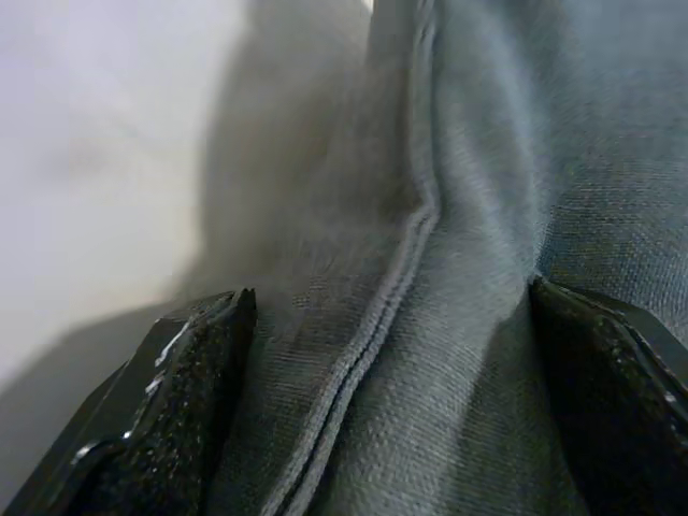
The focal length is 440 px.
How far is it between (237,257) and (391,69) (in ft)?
0.214

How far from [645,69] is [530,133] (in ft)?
0.115

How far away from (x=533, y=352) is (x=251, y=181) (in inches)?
3.76

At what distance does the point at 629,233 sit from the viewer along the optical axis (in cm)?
9.7

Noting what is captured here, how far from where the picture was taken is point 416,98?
3.96 inches

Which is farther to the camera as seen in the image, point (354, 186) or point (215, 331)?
point (354, 186)

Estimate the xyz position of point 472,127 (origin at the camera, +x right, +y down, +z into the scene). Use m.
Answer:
(0.029, -0.030, 0.101)

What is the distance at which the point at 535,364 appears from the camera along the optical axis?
9.2cm

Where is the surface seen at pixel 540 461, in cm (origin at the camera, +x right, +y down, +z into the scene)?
(3.5, 3.7, 8.0)

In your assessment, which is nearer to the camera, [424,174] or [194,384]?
[194,384]

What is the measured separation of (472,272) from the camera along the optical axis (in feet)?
0.278

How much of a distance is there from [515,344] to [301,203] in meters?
0.064

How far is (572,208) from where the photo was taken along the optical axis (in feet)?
0.340

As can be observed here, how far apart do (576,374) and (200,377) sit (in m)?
0.067

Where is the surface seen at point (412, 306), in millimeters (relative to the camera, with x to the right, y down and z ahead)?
(11, 8, 77)

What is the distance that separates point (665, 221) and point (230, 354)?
0.096 metres

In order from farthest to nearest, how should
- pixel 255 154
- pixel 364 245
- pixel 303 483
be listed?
1. pixel 255 154
2. pixel 364 245
3. pixel 303 483

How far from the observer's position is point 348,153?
11.0cm

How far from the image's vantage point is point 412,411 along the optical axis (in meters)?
0.070

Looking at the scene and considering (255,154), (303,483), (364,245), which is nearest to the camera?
(303,483)

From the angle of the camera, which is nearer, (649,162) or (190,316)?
(190,316)

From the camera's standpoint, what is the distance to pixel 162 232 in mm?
121

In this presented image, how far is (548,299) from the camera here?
0.294 feet
